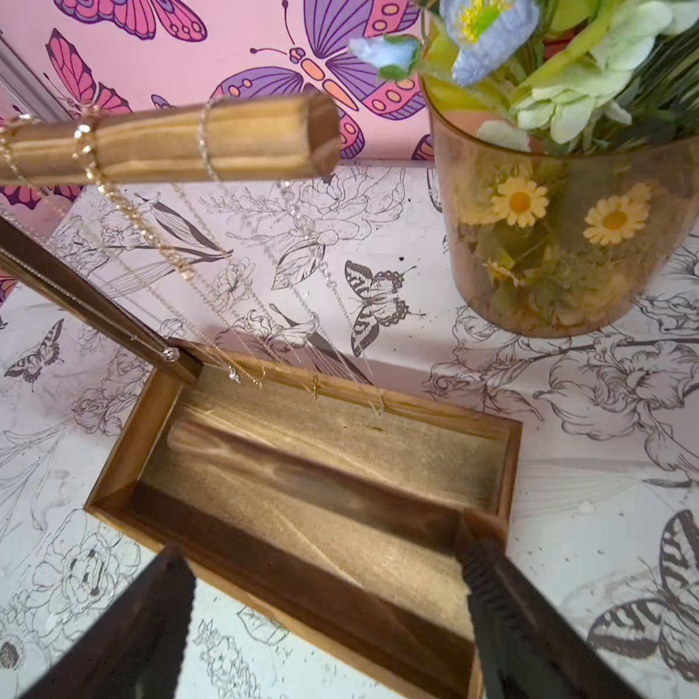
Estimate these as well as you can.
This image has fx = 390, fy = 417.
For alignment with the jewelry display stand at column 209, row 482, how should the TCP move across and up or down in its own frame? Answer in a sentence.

It's 9.9 cm left and 15.6 cm down in the gripper's frame.

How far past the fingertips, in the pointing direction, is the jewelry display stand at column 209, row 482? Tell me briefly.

The jewelry display stand at column 209, row 482: 18.2 cm.

